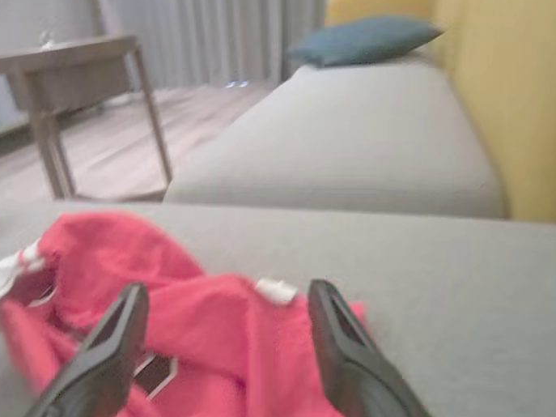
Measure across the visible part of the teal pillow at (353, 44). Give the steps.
Actual size ≈ 53.5 cm
Opposite edges: (295, 58), (432, 26)
Size in pixels = √((432 - 295)² + (58 - 26)²) = 141 px
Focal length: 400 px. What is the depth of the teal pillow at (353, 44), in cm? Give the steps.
Depth = focal length × actual size / size in pixels = 400 × 53.5 / 141 = 151.8 cm
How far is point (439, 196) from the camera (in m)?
0.578
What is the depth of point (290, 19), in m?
3.386
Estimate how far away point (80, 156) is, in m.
2.249
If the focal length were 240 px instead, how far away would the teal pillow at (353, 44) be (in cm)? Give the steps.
Depth = focal length × actual size / size in pixels = 240 × 53.5 / 141 = 91.1 cm
